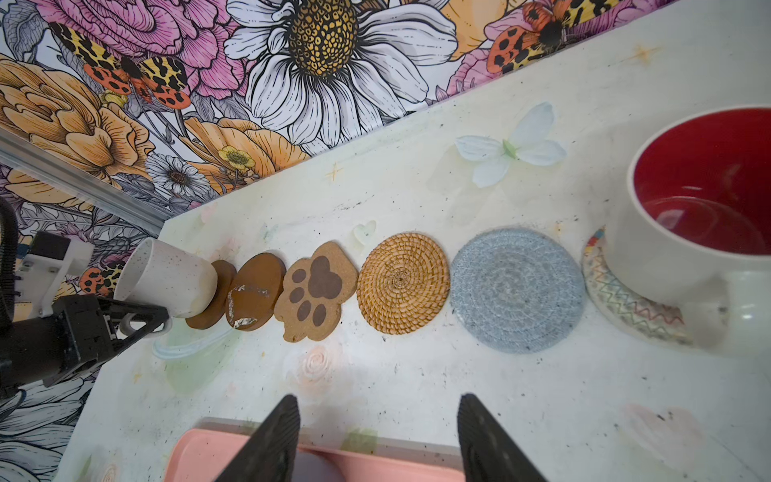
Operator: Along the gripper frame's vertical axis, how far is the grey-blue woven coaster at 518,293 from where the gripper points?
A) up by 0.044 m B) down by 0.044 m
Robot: B) down by 0.044 m
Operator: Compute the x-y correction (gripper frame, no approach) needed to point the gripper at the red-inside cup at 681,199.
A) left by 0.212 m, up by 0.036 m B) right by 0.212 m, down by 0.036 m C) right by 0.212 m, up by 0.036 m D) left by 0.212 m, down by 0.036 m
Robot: C) right by 0.212 m, up by 0.036 m
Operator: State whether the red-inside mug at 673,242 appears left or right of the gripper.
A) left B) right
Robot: B) right
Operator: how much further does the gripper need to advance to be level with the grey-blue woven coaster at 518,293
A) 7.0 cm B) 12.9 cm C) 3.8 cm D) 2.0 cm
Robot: B) 12.9 cm
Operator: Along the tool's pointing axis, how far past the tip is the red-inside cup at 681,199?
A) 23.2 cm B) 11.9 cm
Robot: B) 11.9 cm
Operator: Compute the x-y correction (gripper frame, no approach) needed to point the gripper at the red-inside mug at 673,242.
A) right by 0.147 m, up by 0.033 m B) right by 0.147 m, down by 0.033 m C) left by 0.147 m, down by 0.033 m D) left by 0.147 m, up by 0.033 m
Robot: A) right by 0.147 m, up by 0.033 m
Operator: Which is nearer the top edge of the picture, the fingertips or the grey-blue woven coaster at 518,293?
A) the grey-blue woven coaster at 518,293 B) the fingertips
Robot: A) the grey-blue woven coaster at 518,293
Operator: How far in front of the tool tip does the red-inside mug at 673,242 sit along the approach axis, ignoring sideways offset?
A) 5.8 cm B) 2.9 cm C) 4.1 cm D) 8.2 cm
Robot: A) 5.8 cm
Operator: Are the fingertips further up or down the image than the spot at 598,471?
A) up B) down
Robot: A) up
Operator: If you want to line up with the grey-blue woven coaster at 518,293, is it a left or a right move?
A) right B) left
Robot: A) right
